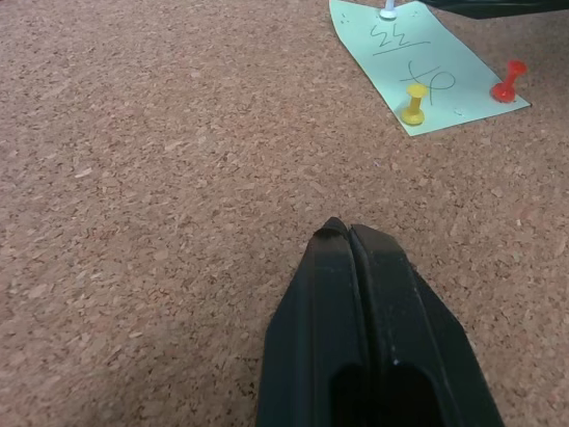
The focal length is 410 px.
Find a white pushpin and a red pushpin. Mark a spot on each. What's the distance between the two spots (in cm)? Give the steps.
White pushpin: pixel (387, 12), depth ~ 17.7 cm
Red pushpin: pixel (503, 90), depth ~ 14.5 cm
Gap in the image plane ~ 5.6 cm
Depth gap = 17.7 - 14.5 = 3.2 cm
Total distance = sqrt(gap in the image plane**2 + depth gap**2) = sqrt(5.6**2 + 3.2**2) = 6.4 cm
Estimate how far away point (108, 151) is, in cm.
12.0
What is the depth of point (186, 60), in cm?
14.9
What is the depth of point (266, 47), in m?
0.157
